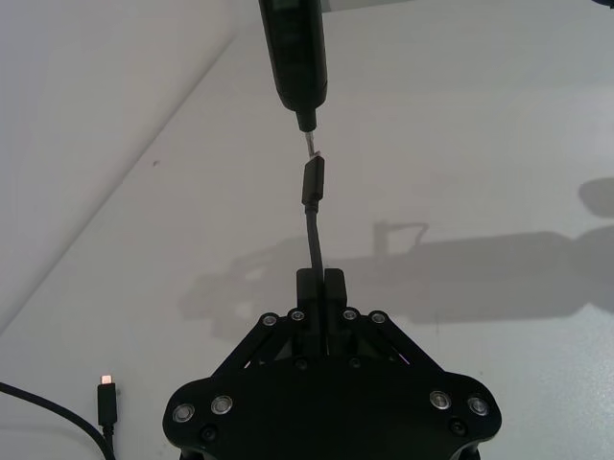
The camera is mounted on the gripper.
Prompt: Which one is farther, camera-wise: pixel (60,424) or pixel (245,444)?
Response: pixel (60,424)

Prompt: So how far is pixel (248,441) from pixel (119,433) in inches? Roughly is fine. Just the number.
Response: 10

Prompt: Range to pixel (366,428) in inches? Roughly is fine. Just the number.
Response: 4

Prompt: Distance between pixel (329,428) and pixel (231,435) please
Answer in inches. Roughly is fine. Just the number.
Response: 1

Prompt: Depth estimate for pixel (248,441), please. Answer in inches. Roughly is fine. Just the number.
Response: 3

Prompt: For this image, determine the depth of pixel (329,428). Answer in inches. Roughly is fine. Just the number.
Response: 4

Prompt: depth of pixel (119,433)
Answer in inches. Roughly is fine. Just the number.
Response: 11

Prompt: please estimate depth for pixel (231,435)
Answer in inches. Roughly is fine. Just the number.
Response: 4

